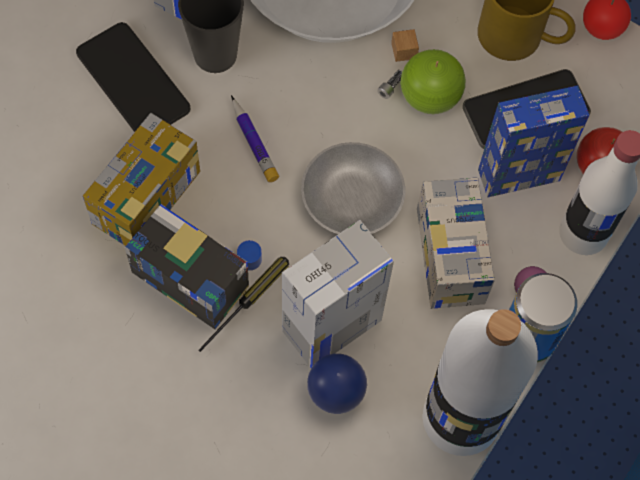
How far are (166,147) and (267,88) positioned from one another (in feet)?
0.617

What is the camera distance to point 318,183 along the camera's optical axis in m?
1.573

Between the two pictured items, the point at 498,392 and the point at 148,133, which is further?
the point at 148,133

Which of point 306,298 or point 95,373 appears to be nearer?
point 306,298

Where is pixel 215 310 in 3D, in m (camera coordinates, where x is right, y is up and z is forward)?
(-0.116, -0.079, 1.458)

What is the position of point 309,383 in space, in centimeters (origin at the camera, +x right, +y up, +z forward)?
(-1.2, -15.8, 143.7)

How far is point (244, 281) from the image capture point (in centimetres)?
149.6

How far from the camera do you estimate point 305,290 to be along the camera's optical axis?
1333 mm

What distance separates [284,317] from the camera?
145.5 centimetres

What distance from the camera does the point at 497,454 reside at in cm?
241.4

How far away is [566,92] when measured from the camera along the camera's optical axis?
1.450 meters

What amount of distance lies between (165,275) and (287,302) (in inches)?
5.83

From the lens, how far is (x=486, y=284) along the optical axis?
1.467 metres

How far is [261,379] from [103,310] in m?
0.201

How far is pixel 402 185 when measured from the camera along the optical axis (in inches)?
61.24

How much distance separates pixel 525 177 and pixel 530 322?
9.03 inches
